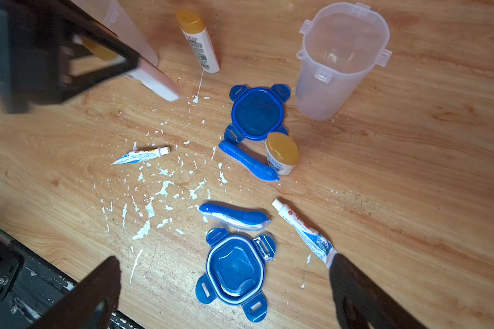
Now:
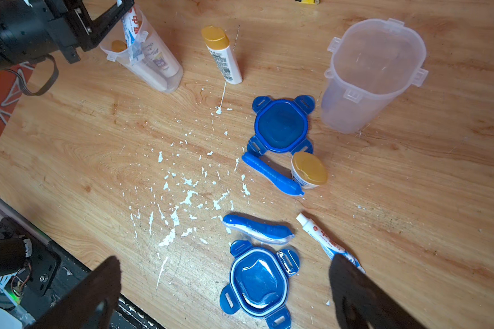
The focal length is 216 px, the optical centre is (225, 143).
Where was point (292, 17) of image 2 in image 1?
[268, 8]
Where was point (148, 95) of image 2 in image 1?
[122, 84]
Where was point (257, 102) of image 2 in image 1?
[234, 91]
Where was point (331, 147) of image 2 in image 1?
[305, 134]
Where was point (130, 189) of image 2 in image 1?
[102, 181]
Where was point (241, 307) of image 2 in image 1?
[218, 297]
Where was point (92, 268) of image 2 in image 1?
[60, 267]
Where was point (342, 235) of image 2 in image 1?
[316, 218]
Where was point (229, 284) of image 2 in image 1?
[205, 274]
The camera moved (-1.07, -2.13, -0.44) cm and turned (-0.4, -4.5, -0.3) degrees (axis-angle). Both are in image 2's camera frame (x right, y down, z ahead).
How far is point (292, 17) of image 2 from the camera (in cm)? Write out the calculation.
Match in image 1: (268, 8)
Lens distortion: small, but non-square pixels can throw off triangulation
Depth ≈ 40.6 cm
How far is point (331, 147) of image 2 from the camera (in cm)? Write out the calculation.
Match in image 1: (305, 134)
Lens distortion: small
Corrected for the turn = (305, 134) rotated by (0.4, 4.5, 0.3) degrees = (325, 133)
Disparity in y = 133 - 147 = -14 px
Pixels from centre = 133 - 143 = -10 px
Depth = (focal length · move down - pixels from centre · move ahead) / disparity = (216 · (-2.13) - (-10) · (-0.44)) / (-14) = (-460.08 - 4.4) / (-14) = -464.48 / (-14) = 33.2 cm
